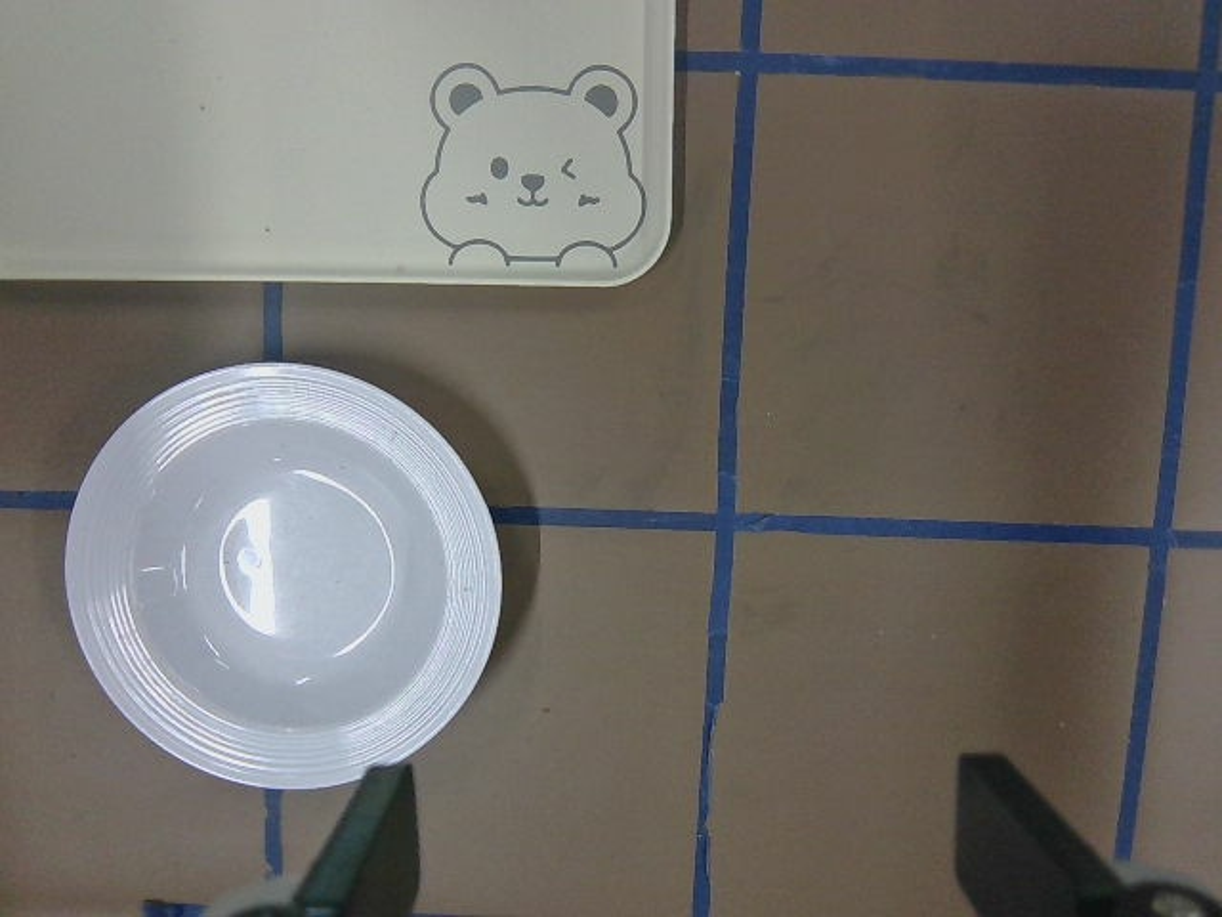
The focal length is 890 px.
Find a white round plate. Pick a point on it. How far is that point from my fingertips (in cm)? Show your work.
Where the fingertips would meet: at (680, 778), depth ≈ 16.0 cm
White round plate: at (281, 568), depth ≈ 47.9 cm
Forward = object depth − fingertip depth = 47.9 − 16.0 = 31.9 cm
Right of the fingertips ≈ -19.1 cm
Down from the fingertips ≈ 0.1 cm
Total distance = √(forward² + right² + down²) = √(31.9² + (-19.1)² + 0.1²) = 37.2 cm
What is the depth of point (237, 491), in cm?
46.8
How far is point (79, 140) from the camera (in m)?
0.456
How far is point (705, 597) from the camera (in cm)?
48.8
